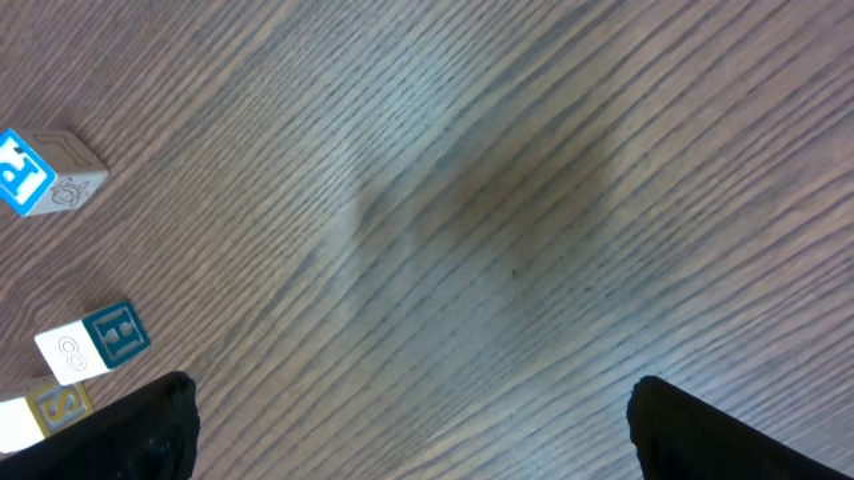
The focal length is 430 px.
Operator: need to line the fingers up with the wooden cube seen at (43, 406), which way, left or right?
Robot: Left
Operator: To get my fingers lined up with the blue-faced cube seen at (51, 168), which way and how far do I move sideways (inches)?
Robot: Left 7.0 in
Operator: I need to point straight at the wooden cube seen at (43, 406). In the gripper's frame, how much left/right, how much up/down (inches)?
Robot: Left 8.3 in; down 4.4 in
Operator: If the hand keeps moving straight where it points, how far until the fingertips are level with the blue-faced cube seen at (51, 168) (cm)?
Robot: About 12.5 cm
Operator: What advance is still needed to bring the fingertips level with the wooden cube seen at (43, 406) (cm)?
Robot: About 10.5 cm
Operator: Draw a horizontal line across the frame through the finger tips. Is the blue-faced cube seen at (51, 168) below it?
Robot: No
